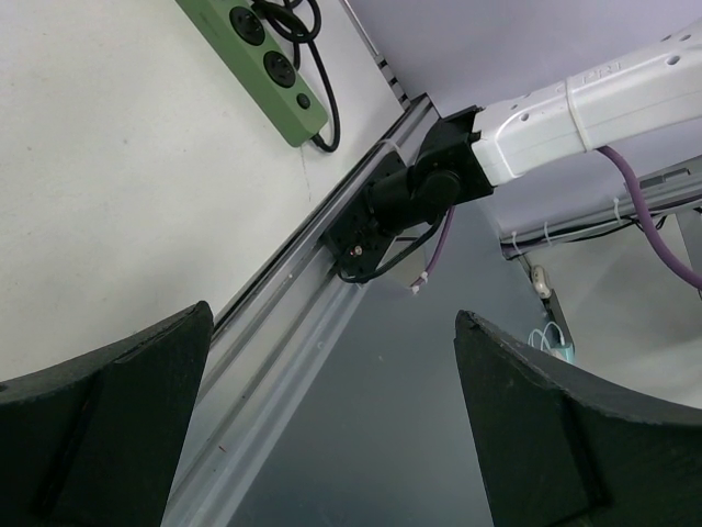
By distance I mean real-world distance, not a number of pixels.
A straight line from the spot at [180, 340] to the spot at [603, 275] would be 92.1 cm long.
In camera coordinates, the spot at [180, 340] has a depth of 12.2 cm.
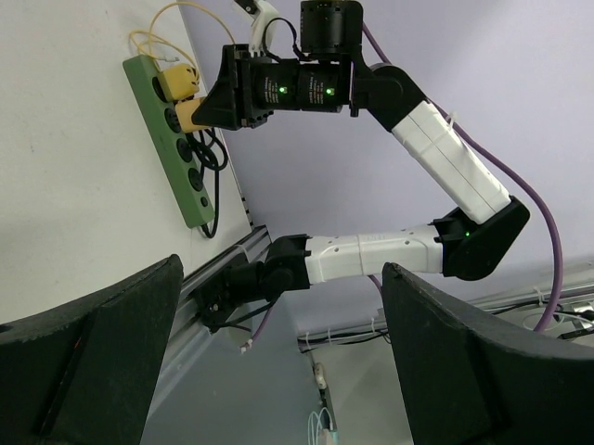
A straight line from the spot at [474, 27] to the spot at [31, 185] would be 79.2 cm long.
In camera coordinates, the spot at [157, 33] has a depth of 60.9 cm.
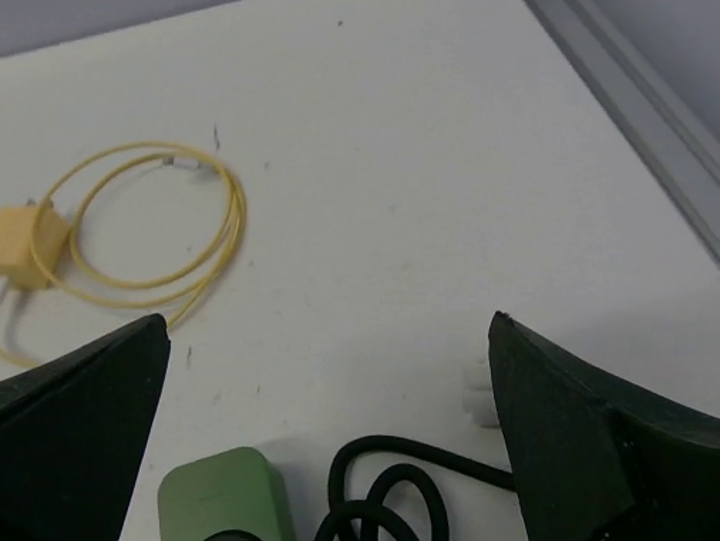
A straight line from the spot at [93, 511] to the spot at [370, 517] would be 13.0 cm long.
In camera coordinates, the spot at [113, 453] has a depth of 11.6 cm.
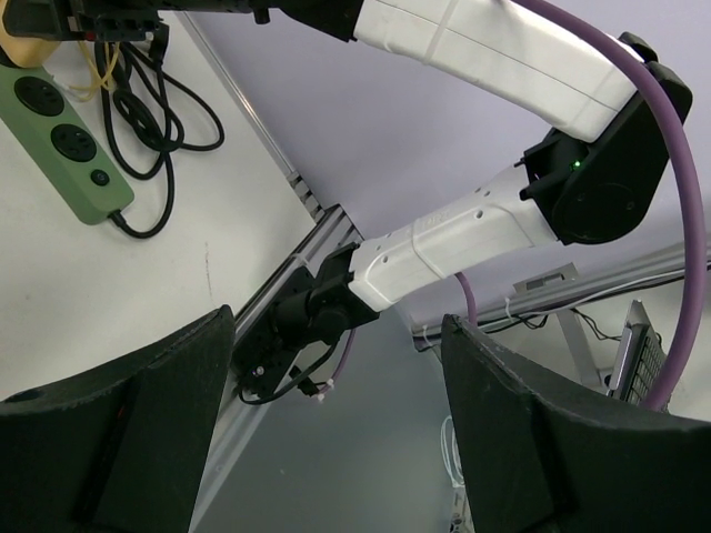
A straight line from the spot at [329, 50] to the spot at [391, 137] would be 15.7 cm long.
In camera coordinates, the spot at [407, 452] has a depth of 68.9 cm.
